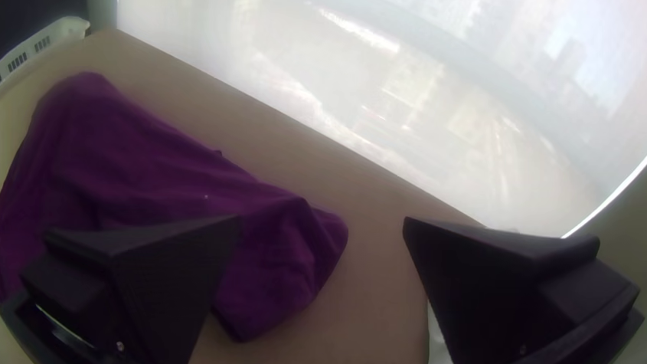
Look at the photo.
Between pixel (203, 163) and the shirt near (147, 167), the distance is 6.9 centimeters.
Between pixel (329, 197) and pixel (514, 4), the distance is 48.0 centimeters.
Between pixel (416, 273) and pixel (536, 43), the distance is 46.7 centimeters.
Between pixel (378, 329) and pixel (452, 323), the distance is 24.0 centimeters.
Measured from the camera, the shirt near (147, 167) is 25.0 centimeters away.
Pixel (416, 273) lies at roughly 32.6 centimeters from the camera.
The z-distance from the camera to pixel (329, 197) is 36.3 centimeters.
Looking at pixel (536, 43) and pixel (452, 323), what sits nearer the lens is pixel (452, 323).
